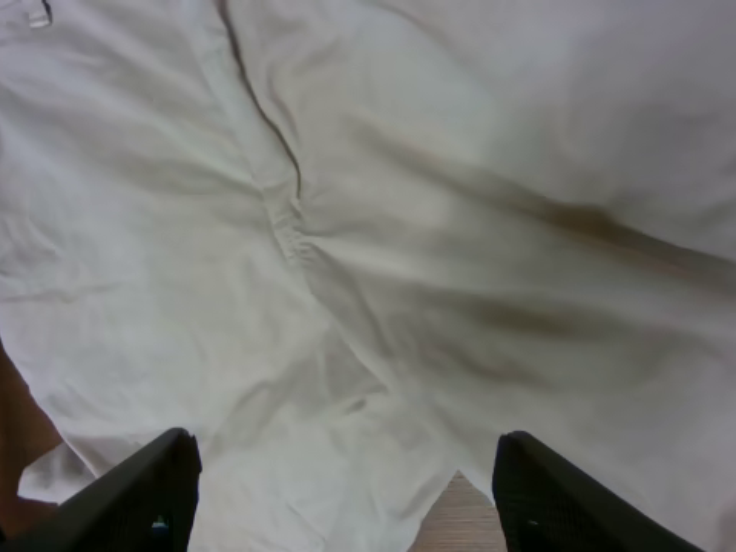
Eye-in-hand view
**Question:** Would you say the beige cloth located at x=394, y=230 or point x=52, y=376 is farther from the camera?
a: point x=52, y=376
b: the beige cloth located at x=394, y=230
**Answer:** a

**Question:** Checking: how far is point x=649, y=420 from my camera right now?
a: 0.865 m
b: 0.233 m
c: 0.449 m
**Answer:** b

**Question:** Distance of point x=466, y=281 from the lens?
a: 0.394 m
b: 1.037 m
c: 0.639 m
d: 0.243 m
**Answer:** d

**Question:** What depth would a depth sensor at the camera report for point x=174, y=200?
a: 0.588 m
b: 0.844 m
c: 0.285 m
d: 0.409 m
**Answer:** c

